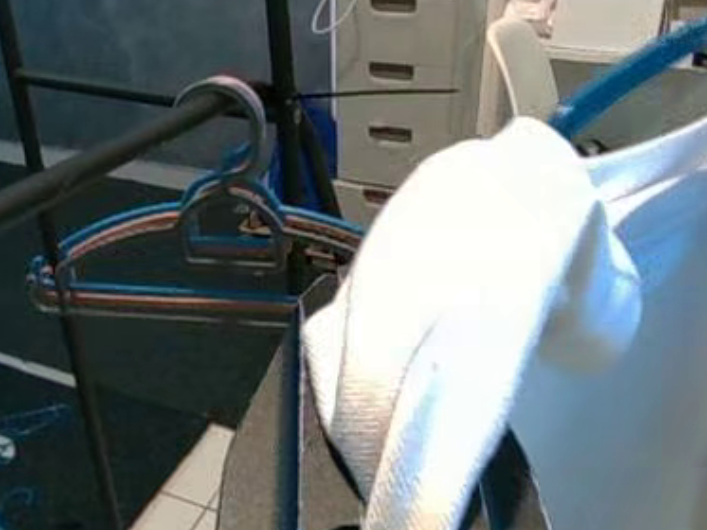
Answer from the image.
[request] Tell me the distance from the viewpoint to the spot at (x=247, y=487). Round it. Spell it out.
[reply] Three inches.
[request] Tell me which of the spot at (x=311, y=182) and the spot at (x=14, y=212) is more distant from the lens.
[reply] The spot at (x=311, y=182).
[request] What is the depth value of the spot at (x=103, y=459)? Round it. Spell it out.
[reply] Thirty-seven inches.
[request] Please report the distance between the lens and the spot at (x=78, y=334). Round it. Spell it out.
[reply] Thirty-five inches.
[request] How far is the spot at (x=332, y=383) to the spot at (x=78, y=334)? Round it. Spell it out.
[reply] Thirty-four inches.
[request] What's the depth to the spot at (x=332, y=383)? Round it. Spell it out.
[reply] Three inches.
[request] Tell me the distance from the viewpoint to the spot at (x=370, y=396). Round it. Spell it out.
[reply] Three inches.
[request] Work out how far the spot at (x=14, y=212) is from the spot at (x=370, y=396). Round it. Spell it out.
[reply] Eighteen inches.
